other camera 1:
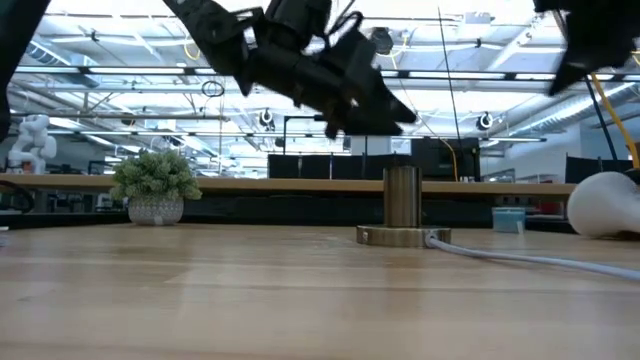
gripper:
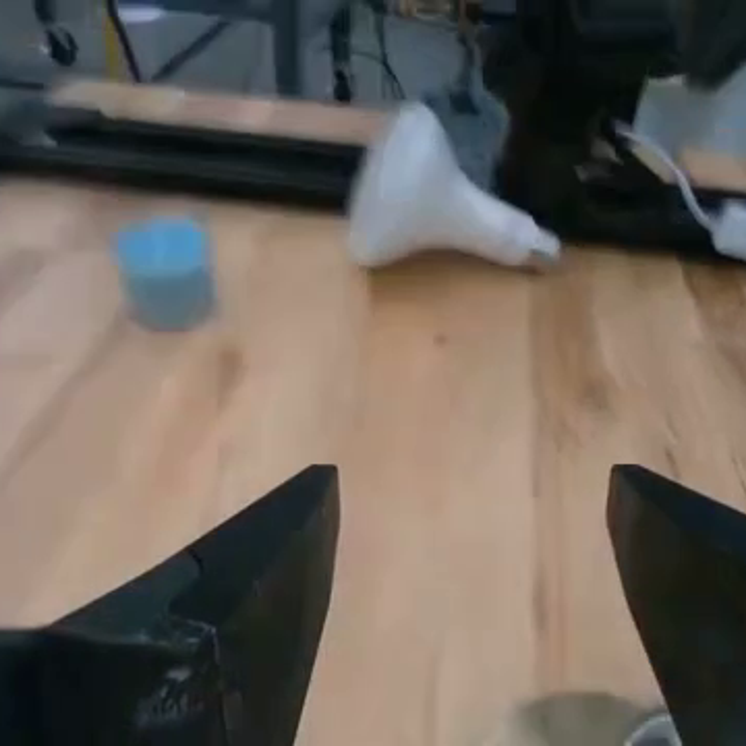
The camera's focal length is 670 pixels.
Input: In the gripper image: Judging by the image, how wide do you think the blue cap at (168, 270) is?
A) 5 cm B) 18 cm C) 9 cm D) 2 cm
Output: A
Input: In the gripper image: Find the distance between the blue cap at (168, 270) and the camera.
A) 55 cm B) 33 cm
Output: B
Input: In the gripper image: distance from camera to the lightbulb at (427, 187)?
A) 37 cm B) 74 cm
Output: A
